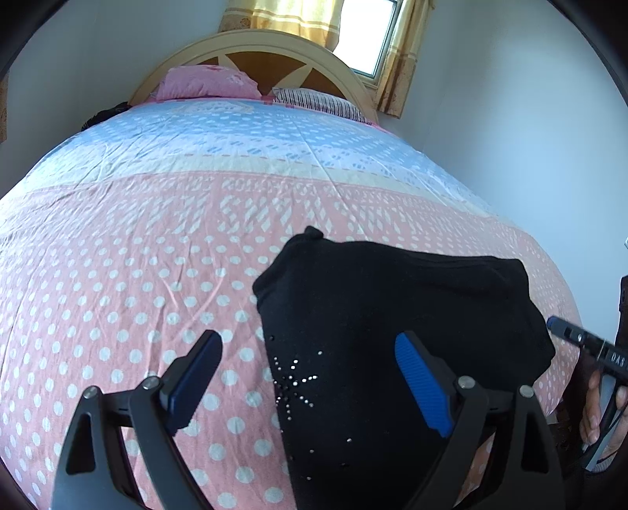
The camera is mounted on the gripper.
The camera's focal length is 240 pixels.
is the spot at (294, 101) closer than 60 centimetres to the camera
no
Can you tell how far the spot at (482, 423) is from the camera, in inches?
1.7 inches or so.
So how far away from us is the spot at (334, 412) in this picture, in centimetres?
11.2 centimetres from the camera.
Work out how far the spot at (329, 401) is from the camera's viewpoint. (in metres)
It's 0.116 metres away.
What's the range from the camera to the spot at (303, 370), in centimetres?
Looks like 12.9 centimetres.
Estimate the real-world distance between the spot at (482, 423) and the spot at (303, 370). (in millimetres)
Straight line: 101 millimetres.
